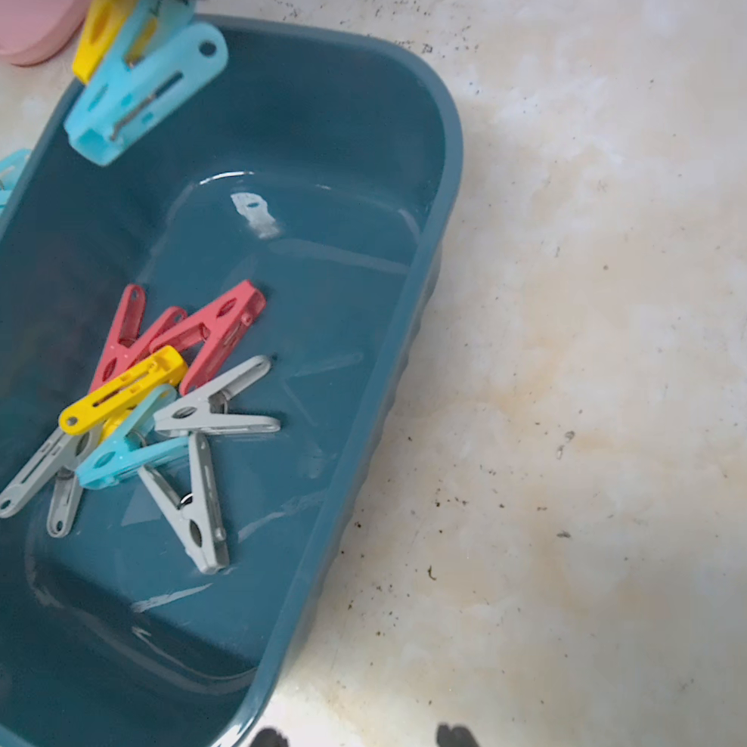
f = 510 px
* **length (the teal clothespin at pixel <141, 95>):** 5.9 centimeters
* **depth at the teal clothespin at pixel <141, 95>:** 17.4 centimeters
